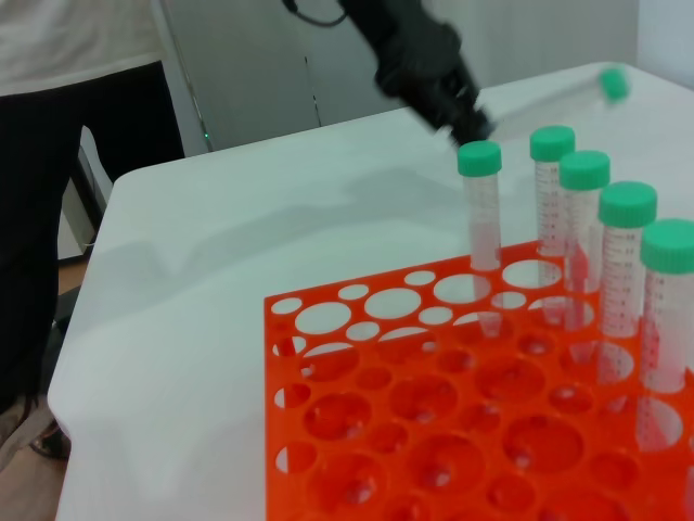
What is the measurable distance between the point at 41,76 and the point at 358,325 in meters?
1.16

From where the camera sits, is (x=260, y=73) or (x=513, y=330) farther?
(x=260, y=73)

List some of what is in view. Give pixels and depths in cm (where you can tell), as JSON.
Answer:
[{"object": "tubes", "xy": [478, 206], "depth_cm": 33.7}, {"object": "desk", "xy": [217, 271], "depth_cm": 52.5}, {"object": "rack", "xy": [434, 411]}]

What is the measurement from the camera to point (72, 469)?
0.37m

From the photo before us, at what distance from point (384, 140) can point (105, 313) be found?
13.50 inches

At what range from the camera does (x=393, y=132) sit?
71.5cm

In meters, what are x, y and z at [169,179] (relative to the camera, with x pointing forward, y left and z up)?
(0.705, 0.197, 0.089)

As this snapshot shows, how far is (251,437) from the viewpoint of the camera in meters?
0.37

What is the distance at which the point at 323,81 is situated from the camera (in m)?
2.15

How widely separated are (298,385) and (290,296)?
7.4 cm

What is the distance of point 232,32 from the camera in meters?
2.03

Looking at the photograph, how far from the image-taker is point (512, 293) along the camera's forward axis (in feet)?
1.16

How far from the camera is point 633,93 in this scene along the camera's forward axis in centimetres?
68.8

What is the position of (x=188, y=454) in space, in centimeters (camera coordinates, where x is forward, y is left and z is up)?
(36.4, 9.1, -10.5)

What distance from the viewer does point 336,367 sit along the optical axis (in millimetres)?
318

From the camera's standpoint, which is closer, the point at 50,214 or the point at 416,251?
the point at 416,251

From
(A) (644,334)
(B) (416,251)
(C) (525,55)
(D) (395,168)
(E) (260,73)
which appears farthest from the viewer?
(E) (260,73)

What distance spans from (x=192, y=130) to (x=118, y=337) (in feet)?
5.72
